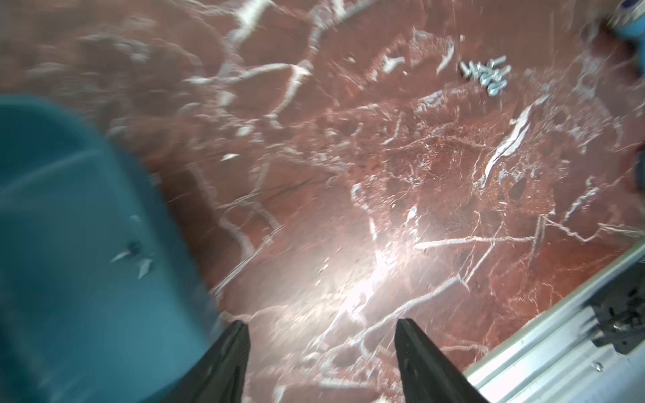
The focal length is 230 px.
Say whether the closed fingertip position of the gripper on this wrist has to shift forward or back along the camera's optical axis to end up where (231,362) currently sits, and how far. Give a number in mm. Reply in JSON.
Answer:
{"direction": "back", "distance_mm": 18}

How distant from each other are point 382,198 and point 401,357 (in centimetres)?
15.3

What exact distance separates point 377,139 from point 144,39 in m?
0.223

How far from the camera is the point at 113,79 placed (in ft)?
0.624

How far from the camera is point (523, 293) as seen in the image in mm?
251

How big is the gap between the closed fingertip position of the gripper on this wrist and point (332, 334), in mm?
144

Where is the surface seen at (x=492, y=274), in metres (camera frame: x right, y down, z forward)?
(0.187, 0.075, 0.245)

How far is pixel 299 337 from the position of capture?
215 millimetres

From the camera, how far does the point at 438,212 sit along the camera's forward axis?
0.772ft

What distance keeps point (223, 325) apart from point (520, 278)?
0.315 m

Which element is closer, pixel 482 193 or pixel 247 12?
pixel 247 12

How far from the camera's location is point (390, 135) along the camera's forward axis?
0.227 m

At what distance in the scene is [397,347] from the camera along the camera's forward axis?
0.311 feet

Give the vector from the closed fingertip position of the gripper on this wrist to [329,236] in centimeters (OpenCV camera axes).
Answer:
(0.8, -1.8, 12.3)

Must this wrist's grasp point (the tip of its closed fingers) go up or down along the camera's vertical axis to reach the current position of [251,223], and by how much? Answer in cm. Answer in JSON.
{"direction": "up", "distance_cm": 3.1}

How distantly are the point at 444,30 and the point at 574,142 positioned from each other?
0.640ft

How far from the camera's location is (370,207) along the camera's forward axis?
0.736 feet

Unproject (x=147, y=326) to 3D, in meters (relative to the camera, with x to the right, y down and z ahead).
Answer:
(-0.149, 0.100, 0.192)

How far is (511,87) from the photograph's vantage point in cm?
24.7

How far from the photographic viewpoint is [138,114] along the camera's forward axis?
193mm

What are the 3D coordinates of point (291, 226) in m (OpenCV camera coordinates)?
(-0.029, 0.022, 0.213)

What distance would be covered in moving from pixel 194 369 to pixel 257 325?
0.155 m

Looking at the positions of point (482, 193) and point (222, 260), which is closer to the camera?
point (222, 260)

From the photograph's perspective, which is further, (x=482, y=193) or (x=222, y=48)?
(x=482, y=193)

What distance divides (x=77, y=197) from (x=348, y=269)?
0.782 ft
